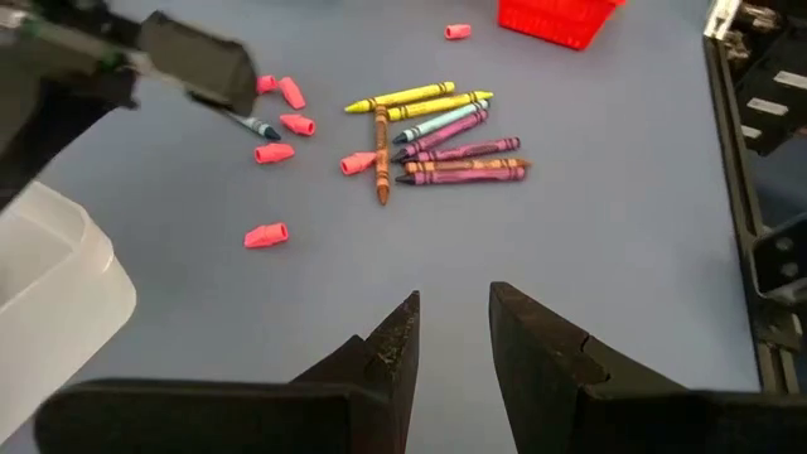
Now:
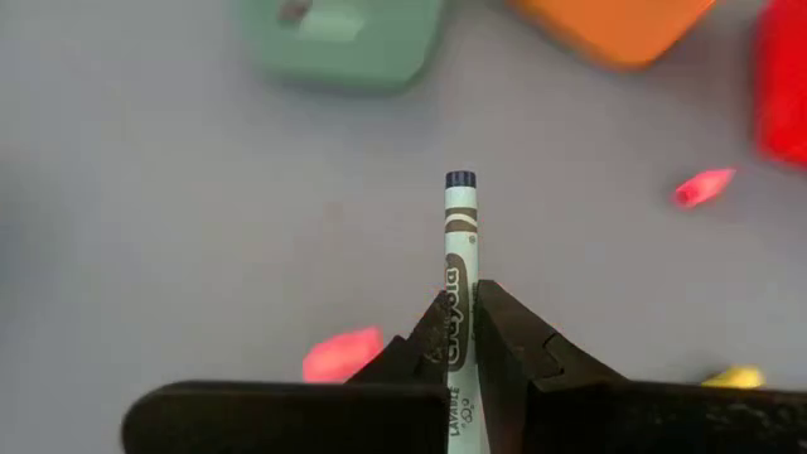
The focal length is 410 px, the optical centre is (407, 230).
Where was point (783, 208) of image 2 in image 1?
[500, 44]
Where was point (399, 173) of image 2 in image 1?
[308, 22]
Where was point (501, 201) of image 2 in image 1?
[356, 34]
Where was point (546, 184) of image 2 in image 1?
[381, 30]
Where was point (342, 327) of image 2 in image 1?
[274, 67]
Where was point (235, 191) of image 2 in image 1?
[228, 24]
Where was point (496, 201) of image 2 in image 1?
[354, 34]
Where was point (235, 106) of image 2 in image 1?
out of view
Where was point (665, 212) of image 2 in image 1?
[438, 42]
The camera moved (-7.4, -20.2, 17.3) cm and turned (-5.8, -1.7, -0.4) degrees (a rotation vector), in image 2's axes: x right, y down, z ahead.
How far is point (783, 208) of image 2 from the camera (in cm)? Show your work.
Match in image 1: (500, 44)
Lens distortion: small
Corrected for the turn = (500, 44) rotated by (5.8, 1.7, 0.4) degrees = (520, -10)
Parallax in x = 520 − 783 = -263 px
Pixels from centre = 520 − 407 = 113 px
Depth = (focal length × move right − pixels from centre × move ahead) / parallax = (410 × (-7.4) − 113 × 17.3) / (-263) = (-3034 − 1954.9) / (-263) = -4988.9 / (-263) = 19.0 cm
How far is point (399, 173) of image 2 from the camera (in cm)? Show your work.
Match in image 1: (308, 22)
Lens distortion: small
Corrected for the turn = (308, 22) rotated by (5.8, 1.7, 0.4) degrees = (317, -32)
Parallax in y = -32 − 173 = -205 px
Pixels from centre = -32 − 230 = -262 px
Depth = (focal length × move down − pixels from centre × move ahead) / parallax = (410 × (-20.2) − (-262) × 17.3) / (-205) = (-8282 − (-4532.6)) / (-205) = -3749.4 / (-205) = 18.3 cm
